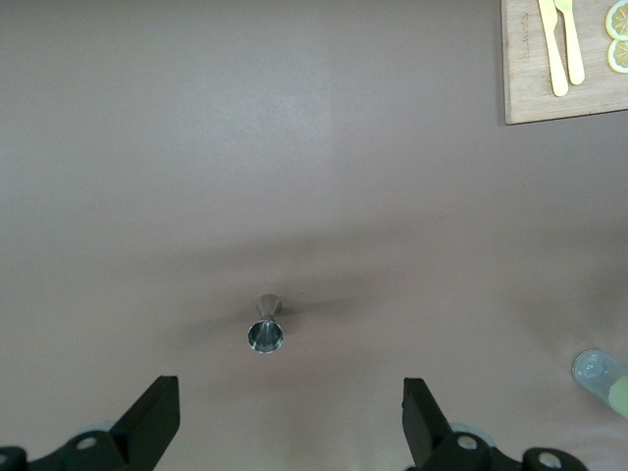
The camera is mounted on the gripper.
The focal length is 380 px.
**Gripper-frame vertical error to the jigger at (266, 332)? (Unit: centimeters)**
Down by 9.9 centimeters

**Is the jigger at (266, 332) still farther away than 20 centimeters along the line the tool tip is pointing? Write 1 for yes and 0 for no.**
1

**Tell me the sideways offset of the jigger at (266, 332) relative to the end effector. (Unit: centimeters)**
Left by 6.1 centimeters

